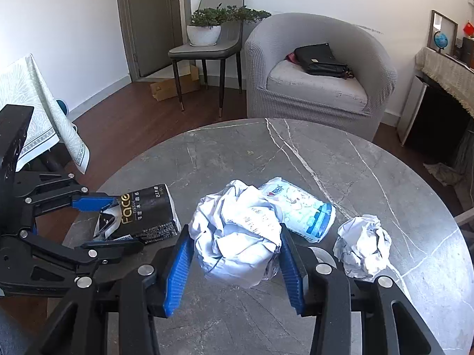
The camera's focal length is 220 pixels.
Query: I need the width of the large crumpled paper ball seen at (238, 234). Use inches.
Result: 1.7 in
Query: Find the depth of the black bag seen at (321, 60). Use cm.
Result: 97.5 cm
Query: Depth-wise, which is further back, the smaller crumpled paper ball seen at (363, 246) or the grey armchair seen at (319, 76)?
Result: the grey armchair
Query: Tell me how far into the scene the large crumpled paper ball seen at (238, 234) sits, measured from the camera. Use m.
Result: 0.097 m
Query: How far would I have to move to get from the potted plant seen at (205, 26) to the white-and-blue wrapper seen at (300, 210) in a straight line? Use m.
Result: 1.254 m
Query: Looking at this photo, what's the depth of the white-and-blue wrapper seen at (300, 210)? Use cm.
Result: 17.0 cm
